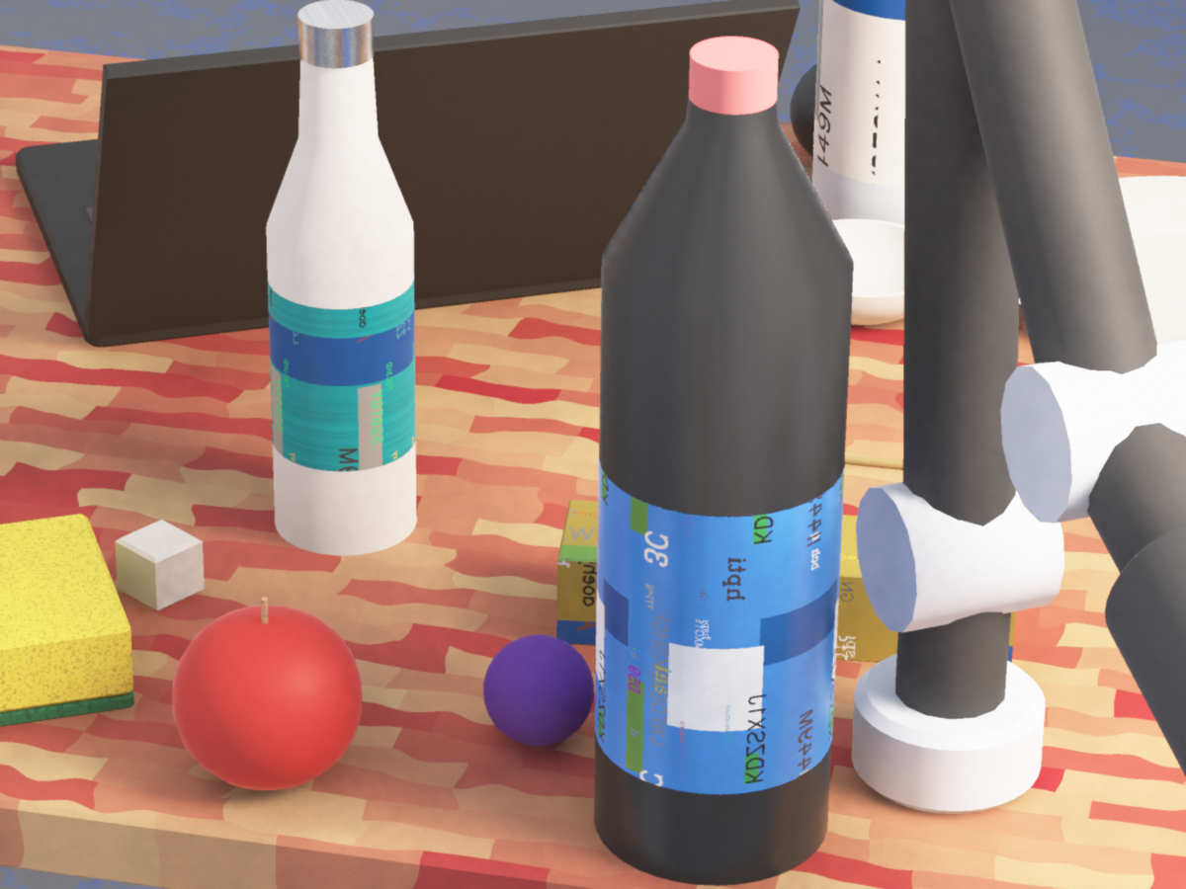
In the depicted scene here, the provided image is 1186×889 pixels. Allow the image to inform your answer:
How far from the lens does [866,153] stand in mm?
1934

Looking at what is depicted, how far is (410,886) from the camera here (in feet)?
4.960

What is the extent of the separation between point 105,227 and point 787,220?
49.3 centimetres

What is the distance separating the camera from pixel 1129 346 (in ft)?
4.531

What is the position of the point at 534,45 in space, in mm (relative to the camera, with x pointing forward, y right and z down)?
(1760, -25, -172)

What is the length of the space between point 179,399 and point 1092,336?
1.866 ft

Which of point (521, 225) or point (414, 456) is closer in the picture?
point (414, 456)

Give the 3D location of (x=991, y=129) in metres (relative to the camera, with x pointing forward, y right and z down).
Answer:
(1.394, 0.136, -0.108)

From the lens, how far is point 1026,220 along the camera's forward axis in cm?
138.7

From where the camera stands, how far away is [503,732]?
5.133 ft

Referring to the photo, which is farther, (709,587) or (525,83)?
(525,83)

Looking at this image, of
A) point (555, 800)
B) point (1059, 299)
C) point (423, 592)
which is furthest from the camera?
point (423, 592)

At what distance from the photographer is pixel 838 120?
193.8 cm

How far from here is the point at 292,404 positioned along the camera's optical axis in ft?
5.502

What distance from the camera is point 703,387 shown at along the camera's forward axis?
1.396m

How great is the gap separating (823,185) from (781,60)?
0.160 meters

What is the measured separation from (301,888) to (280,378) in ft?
0.814
